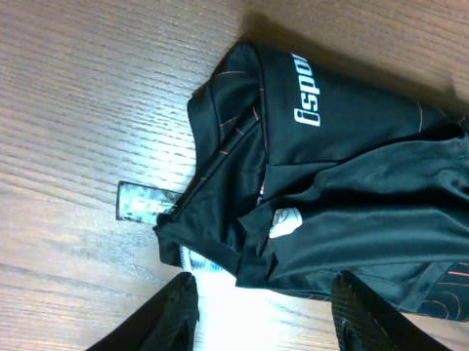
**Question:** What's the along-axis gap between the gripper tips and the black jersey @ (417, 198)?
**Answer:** Still 109 mm.

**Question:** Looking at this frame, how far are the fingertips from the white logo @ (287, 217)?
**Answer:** Approximately 101 mm.

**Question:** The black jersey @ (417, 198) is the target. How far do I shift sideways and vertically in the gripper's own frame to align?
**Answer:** You'd move 100 mm right and 32 mm down.

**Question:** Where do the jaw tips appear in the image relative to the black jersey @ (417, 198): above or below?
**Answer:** The jaw tips appear below the black jersey @ (417, 198) in the image.

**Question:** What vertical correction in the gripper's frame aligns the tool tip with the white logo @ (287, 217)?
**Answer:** Shift 37 mm down.

